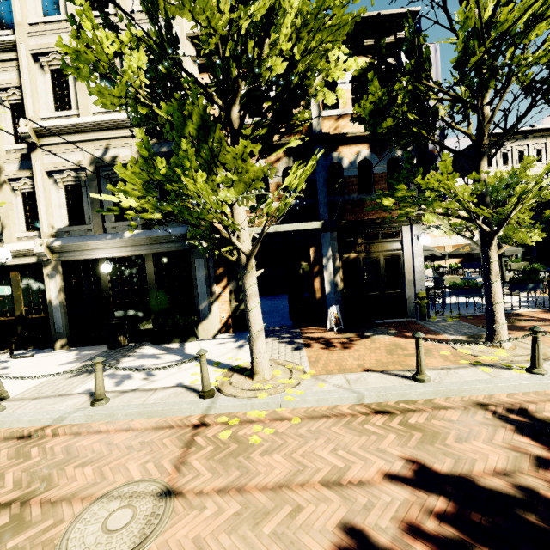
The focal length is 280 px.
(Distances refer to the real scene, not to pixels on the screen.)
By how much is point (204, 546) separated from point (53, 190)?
432 inches

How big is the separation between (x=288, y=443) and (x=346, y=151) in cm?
868

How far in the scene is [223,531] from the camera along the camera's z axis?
2.60 metres

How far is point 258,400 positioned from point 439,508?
9.10 ft

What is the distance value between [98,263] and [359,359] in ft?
28.9

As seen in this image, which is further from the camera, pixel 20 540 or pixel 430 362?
pixel 430 362

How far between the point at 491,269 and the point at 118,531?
768 cm

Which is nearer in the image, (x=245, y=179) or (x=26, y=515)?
(x=26, y=515)

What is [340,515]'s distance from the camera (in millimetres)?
2660

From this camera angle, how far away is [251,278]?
17.9 ft

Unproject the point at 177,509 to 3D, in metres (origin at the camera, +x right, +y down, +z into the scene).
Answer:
(-1.02, 2.46, 2.89)

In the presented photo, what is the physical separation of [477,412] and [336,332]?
4.67 meters

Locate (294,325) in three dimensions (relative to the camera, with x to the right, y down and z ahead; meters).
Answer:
(0.68, 1.76, 9.62)

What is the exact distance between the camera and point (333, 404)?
464 cm

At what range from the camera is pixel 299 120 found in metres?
6.25

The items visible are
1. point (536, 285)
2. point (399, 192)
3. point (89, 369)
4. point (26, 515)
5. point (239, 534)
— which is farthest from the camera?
point (536, 285)

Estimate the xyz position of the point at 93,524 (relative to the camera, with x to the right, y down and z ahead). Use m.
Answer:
(-1.84, 2.52, 2.78)

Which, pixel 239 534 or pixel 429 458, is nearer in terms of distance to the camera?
pixel 239 534

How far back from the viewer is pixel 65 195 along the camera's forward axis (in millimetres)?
9258

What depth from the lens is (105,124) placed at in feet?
28.6

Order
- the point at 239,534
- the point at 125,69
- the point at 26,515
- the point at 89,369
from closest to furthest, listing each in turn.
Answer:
the point at 239,534 → the point at 26,515 → the point at 125,69 → the point at 89,369

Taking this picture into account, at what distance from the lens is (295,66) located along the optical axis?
16.0 ft

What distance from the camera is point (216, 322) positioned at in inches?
371
